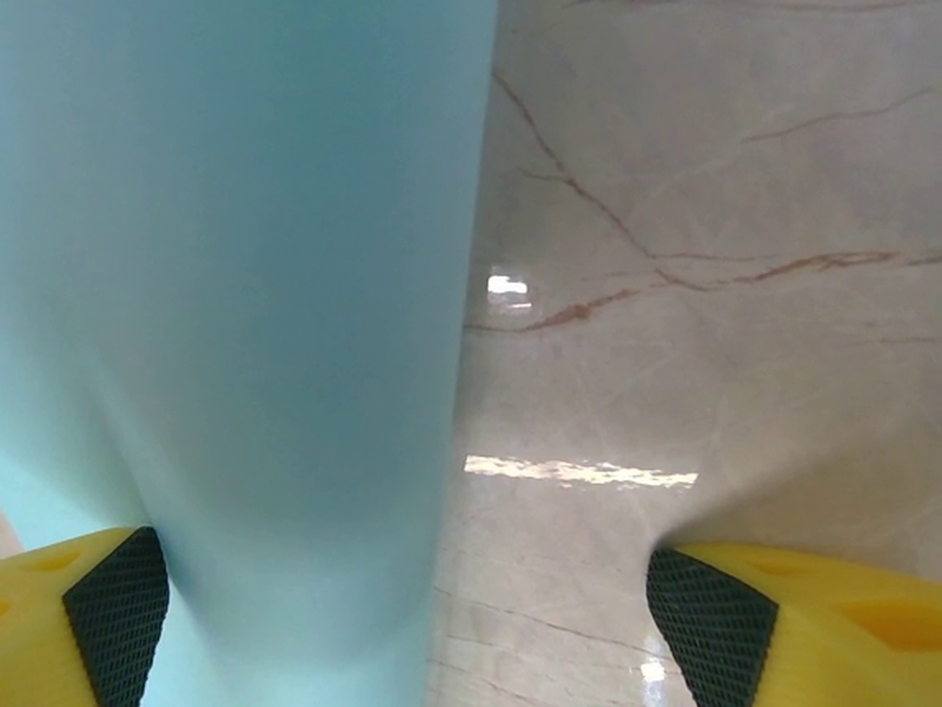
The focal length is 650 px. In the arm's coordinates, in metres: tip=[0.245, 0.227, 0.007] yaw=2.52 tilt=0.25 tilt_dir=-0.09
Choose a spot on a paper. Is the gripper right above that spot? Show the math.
Paper: pixel (219, 247)
Spot straight below the gripper: (425, 531)
Offset right in the picture: about -0.025 m
Offset up in the picture: about 0.046 m
Picture right, in the arm's axes = (cos(yaw), sin(yaw)) = (cos(2.52), sin(2.52)) = (-0.813, 0.582)
Picture up, in the arm's axes = (-sin(yaw), cos(yaw)) = (-0.582, -0.813)
Move = offset right * picture right + offset up * picture up = -0.025 * (-0.813, 0.582) + 0.046 * (-0.582, -0.813) = (-0.006, -0.052) m
Target = tip + move = (0.245, 0.227) + (-0.006, -0.052) = (0.239, 0.175) m
Length of the move = sqrt((-0.006)^2 + (-0.052)^2) = 0.052 m
Lined up (within 0.02 m)? 0.052 >= 0.02, so no
